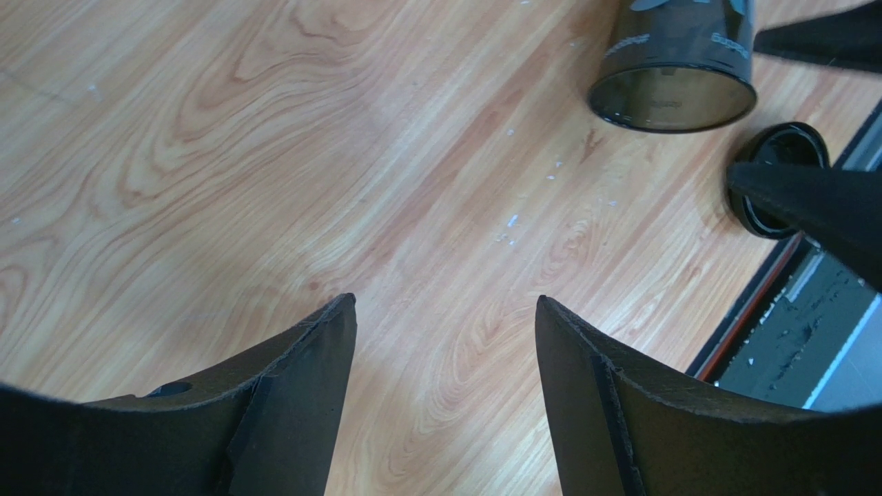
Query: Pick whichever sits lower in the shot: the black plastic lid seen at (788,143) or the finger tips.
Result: The finger tips are lower in the shot.
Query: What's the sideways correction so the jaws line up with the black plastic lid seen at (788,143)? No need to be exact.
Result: Best guess: 26 cm right.
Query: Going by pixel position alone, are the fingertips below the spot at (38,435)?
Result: No.
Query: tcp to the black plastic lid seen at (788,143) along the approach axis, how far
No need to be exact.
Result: About 21 cm.
